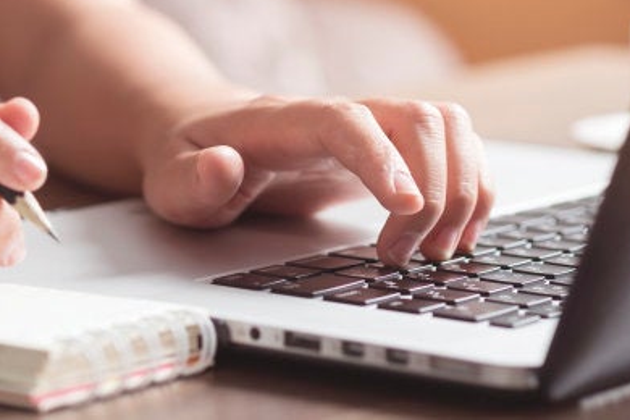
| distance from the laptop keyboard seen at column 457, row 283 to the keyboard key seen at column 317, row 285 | 47 mm. |
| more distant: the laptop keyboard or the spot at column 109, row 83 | The spot at column 109, row 83. |
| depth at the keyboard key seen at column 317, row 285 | 747 mm. |
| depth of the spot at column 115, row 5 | 1079 mm. |
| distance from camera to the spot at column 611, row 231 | 637 mm. |
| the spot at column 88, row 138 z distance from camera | 1022 mm. |
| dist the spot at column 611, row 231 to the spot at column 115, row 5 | 477 mm. |
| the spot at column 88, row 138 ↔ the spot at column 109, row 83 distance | 27 mm. |
